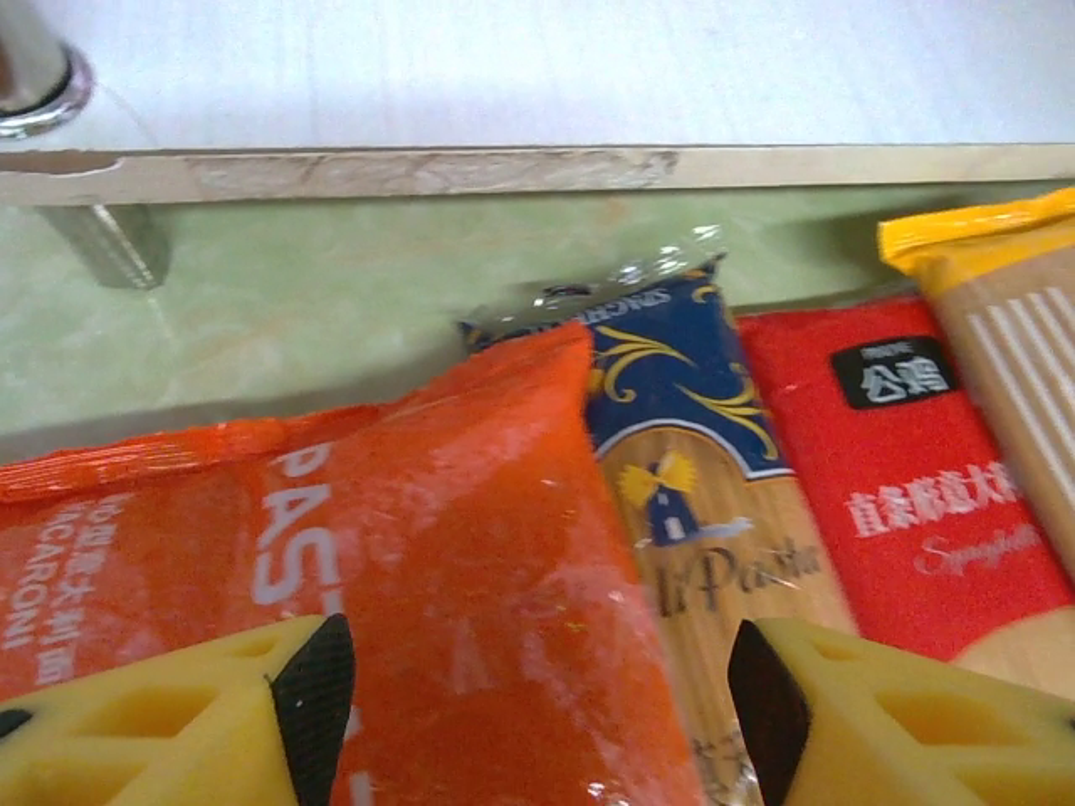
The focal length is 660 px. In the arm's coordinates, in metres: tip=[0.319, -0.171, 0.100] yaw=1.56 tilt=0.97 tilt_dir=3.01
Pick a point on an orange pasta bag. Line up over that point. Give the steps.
Orange pasta bag: at (445, 516)
Spot straight below the gripper: (517, 632)
Gap right in the image ~ -0.014 m
Gap up in the image ~ 0.021 m
Image right, in the arm's axes = (cos(yaw), sin(yaw)) = (cos(1.56), sin(1.56)) = (0.011, 1.000)
Image up, in the arm's axes = (-sin(yaw), cos(yaw)) = (-1.000, 0.011)
Move = gap right * image right + gap up * image up = -0.014 * (0.011, 1.000) + 0.021 * (-1.000, 0.011) = (-0.021, -0.014) m
New position = tip + move = (0.319, -0.171) + (-0.021, -0.014) = (0.298, -0.185) m
Distance to move = sqrt((-0.021)**2 + (-0.014)**2) = 0.025 m
Already lined up (within 0.02 m)? 0.025 >= 0.02, so no
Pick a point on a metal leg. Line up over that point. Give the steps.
Metal leg: at (121, 244)
Spot straight below the gripper: (517, 632)
Gap right in the image ~ -0.111 m
Gap up in the image ~ 0.104 m
Image right, in the arm's axes = (cos(yaw), sin(yaw)) = (cos(1.56), sin(1.56)) = (0.011, 1.000)
Image up, in the arm's axes = (-sin(yaw), cos(yaw)) = (-1.000, 0.011)
Move = gap right * image right + gap up * image up = -0.111 * (0.011, 1.000) + 0.104 * (-1.000, 0.011) = (-0.105, -0.110) m
New position = tip + move = (0.319, -0.171) + (-0.105, -0.110) = (0.214, -0.281) m
Distance to move = sqrt((-0.105)**2 + (-0.110)**2) = 0.152 m
Already lined up (within 0.02 m)? 0.152 >= 0.02, so no
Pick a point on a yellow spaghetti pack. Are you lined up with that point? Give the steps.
Yellow spaghetti pack: at (995, 267)
Spot straight below the gripper: (517, 632)
Gap right in the image ~ 0.144 m
Gap up in the image ~ 0.111 m
Image right, in the arm's axes = (cos(yaw), sin(yaw)) = (cos(1.56), sin(1.56)) = (0.011, 1.000)
Image up, in the arm's axes = (-sin(yaw), cos(yaw)) = (-1.000, 0.011)
Move = gap right * image right + gap up * image up = 0.144 * (0.011, 1.000) + 0.111 * (-1.000, 0.011) = (-0.109, 0.145) m
New position = tip + move = (0.319, -0.171) + (-0.109, 0.145) = (0.210, -0.026) m
Distance to move = sqrt((-0.109)**2 + 0.145**2) = 0.181 m
Lined up (within 0.02 m)? 0.181 >= 0.02, so no
